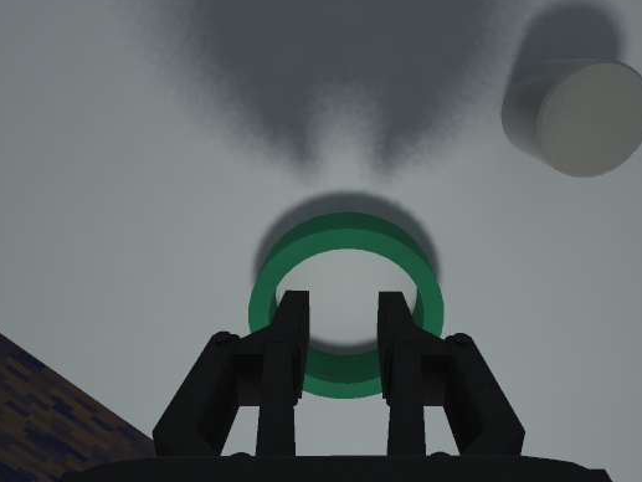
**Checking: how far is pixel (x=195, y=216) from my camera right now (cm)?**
23.0 cm

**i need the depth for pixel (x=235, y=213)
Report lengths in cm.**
22.8 cm

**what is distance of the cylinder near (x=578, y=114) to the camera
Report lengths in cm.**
16.0 cm

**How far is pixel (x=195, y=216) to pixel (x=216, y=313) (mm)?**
56 mm

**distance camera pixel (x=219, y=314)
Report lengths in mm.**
251 mm

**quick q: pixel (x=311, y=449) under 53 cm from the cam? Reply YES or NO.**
YES

